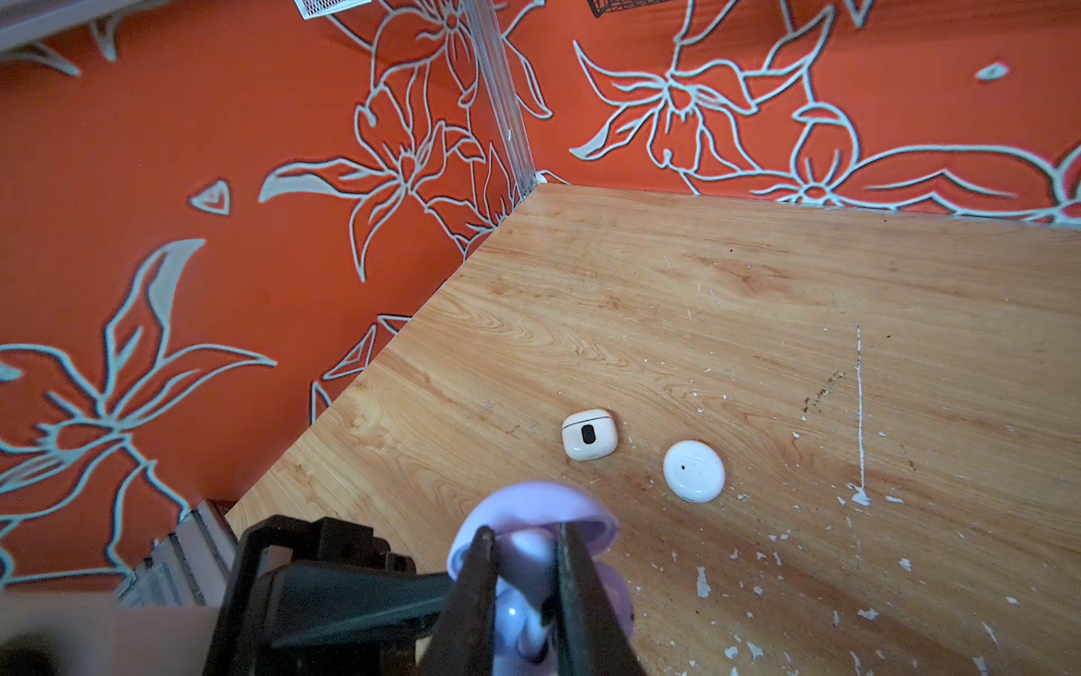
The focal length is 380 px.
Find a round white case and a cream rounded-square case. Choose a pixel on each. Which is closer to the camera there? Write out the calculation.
Round white case: at (694, 471), depth ~ 32.4 cm
Cream rounded-square case: at (590, 434), depth ~ 37.0 cm
Compare the depths: 32.4 < 37.0
Closer: round white case
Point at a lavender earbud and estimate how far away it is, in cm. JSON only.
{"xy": [517, 614], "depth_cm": 8.9}
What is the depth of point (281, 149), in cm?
46.6
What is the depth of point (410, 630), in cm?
12.0
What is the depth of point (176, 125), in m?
0.389
